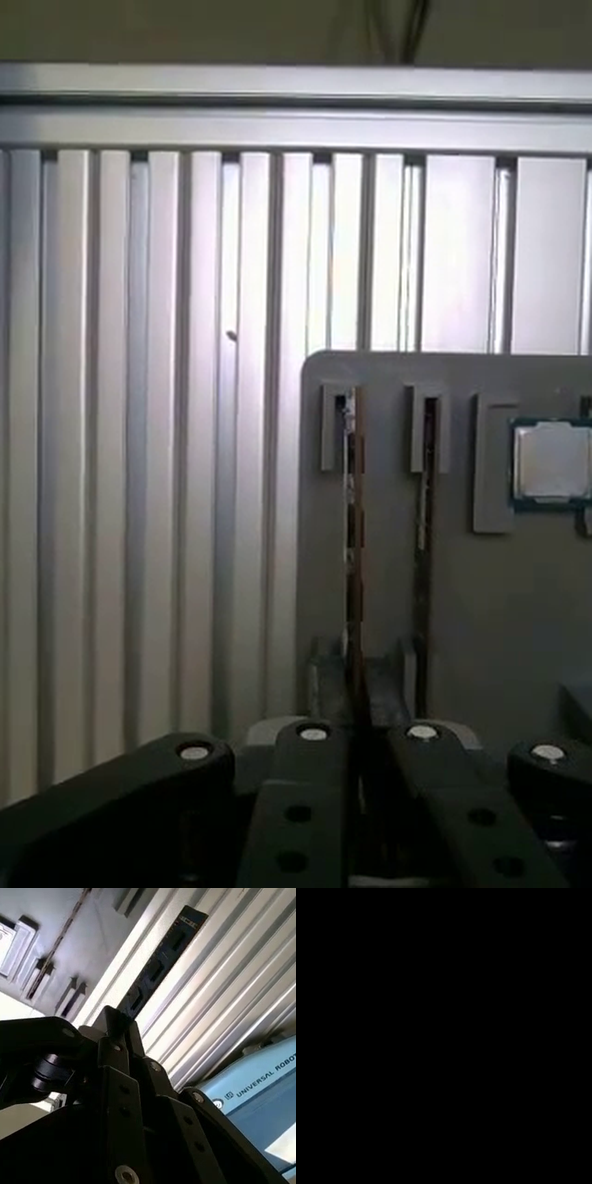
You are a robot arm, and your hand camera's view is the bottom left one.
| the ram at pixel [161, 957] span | 5.4 centimetres |
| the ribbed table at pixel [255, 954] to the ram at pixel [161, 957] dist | 20.8 centimetres |
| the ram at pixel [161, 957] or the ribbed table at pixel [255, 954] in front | the ram |
